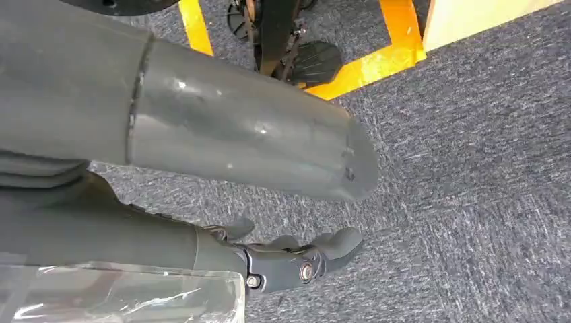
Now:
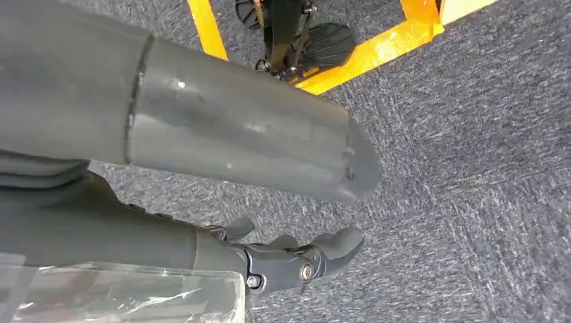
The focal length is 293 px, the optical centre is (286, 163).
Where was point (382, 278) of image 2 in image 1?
[357, 292]
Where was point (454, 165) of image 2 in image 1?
[430, 186]
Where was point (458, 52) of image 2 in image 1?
[438, 78]
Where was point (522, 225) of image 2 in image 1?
[490, 246]
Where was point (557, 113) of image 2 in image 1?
[525, 142]
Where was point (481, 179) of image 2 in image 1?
[454, 200]
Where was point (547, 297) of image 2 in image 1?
[510, 315]
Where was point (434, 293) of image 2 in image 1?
[407, 308]
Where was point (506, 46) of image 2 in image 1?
[482, 77]
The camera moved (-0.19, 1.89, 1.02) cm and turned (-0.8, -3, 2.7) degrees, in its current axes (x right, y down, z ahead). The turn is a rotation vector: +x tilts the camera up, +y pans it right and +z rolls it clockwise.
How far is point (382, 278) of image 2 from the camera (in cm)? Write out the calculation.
In image 1: (357, 292)
Lens distortion: small
With the camera's turn undone = (357, 292) rotated by (0.8, 3, -2.7) degrees = (379, 285)
Parallax in y = 285 - 278 = 7 px, too small to triangulate
Estimated depth: about 59.8 cm
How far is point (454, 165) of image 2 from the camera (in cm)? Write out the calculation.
In image 1: (430, 186)
Lens distortion: small
With the camera's turn undone = (430, 186) rotated by (0.8, 3, -2.7) degrees = (450, 175)
Parallax in y = 175 - 165 = 10 px
Pixels from centre = 175 - 163 = 12 px
Depth = (focal length * move down - pixels from centre * move ahead) / parallax = (293 * 1.89 - 12 * 1.02) / 10 = (553.77 - 12.24) / 10 = 541.53 / 10 = 54.2 cm
